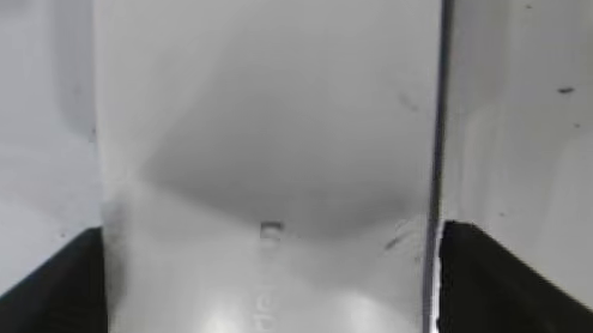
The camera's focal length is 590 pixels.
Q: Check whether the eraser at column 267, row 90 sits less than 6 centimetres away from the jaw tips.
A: Yes.
